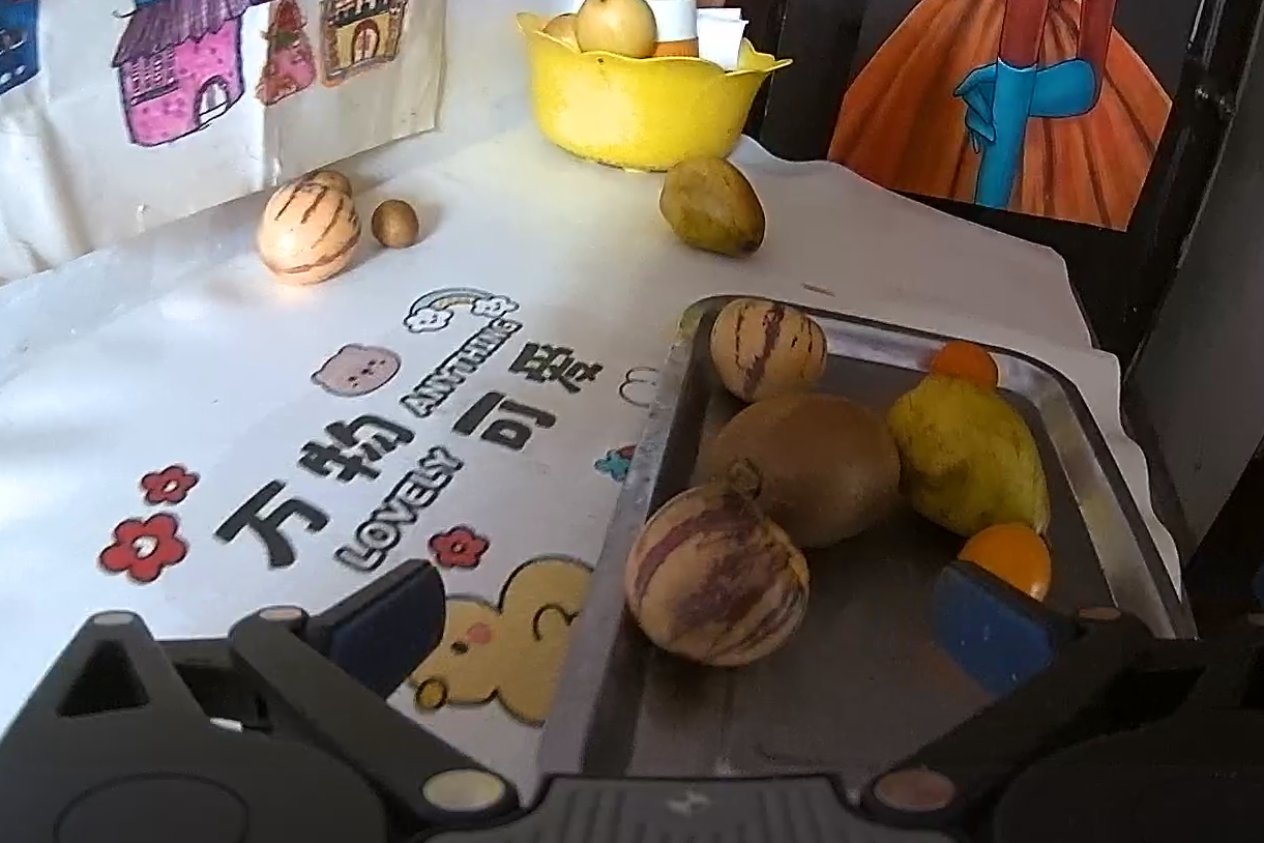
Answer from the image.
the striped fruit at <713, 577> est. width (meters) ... 0.05
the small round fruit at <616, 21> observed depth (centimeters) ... 46
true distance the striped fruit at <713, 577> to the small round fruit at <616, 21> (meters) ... 0.40
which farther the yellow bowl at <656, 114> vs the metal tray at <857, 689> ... yellow bowl
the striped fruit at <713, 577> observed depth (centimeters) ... 18
